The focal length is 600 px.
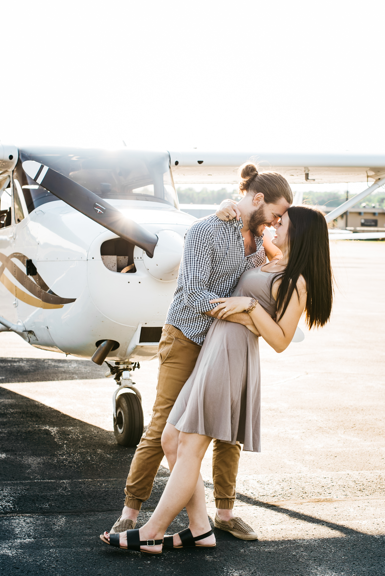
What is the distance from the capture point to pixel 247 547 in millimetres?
3058

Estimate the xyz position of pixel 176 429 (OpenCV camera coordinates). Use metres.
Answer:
(-0.08, 0.67, 2.85)

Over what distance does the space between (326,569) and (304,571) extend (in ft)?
0.36

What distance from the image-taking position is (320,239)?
111 inches

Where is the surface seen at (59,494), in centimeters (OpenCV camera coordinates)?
(-83, 129, 374)

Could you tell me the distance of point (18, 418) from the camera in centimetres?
554

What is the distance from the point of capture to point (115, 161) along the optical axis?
17.4 feet

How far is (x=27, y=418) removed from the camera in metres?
5.55

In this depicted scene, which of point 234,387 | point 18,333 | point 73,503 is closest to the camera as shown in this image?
point 234,387

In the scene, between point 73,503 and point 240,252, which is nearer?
point 240,252

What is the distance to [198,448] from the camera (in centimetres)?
284

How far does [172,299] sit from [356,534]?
72.3 inches

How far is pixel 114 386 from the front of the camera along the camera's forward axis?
22.5 ft

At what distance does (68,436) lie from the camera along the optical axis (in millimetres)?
5033

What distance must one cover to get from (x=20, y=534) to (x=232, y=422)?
1.29 metres

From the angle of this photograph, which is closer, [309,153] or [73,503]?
[73,503]

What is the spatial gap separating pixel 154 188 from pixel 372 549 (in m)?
3.42

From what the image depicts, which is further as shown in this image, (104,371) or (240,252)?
(104,371)

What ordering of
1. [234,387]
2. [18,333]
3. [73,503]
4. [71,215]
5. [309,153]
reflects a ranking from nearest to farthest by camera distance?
1. [234,387]
2. [73,503]
3. [71,215]
4. [18,333]
5. [309,153]

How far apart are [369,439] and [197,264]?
292 cm

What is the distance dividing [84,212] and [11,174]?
2116 millimetres

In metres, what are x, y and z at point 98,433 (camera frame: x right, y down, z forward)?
(-0.81, 1.25, 5.14)

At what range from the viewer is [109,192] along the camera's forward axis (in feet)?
16.5
